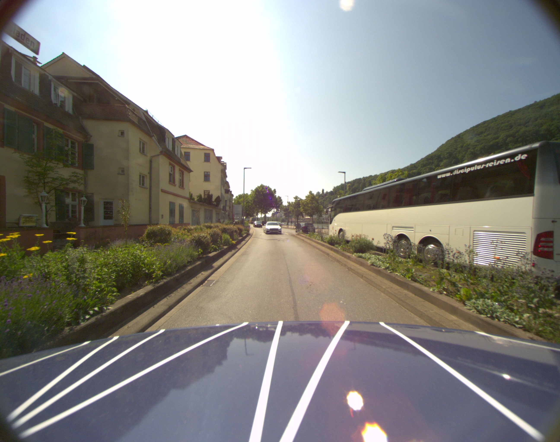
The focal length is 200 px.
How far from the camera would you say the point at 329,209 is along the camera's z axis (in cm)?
1627

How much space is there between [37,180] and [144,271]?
11.8 metres

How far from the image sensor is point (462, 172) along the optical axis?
578 centimetres

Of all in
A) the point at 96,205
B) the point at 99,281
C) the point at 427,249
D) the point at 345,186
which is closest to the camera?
the point at 99,281

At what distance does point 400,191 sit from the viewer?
8.46m

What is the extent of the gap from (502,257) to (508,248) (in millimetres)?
265

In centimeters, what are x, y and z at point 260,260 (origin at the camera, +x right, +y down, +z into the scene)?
(-86, 158, 825)

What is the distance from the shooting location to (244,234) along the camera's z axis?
17.9 m

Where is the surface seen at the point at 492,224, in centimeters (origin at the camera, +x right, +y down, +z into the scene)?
(533, 4, 497)

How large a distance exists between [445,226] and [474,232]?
2.81 ft

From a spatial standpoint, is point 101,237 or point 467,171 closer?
point 467,171

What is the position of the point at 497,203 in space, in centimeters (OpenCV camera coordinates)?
(544, -49, 496)

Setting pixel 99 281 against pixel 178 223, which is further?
pixel 178 223

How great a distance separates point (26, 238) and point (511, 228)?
1498 cm

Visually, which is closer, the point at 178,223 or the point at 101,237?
the point at 101,237

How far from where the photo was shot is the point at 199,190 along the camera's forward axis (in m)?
36.0

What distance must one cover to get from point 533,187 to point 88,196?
2146 centimetres

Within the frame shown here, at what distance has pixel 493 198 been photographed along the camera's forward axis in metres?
5.51

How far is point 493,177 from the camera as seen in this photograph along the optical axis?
5.52 meters

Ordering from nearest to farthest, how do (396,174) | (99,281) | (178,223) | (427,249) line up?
1. (99,281)
2. (427,249)
3. (396,174)
4. (178,223)

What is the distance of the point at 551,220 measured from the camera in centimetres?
395

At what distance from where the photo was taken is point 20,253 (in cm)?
706

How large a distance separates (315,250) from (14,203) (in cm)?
1453
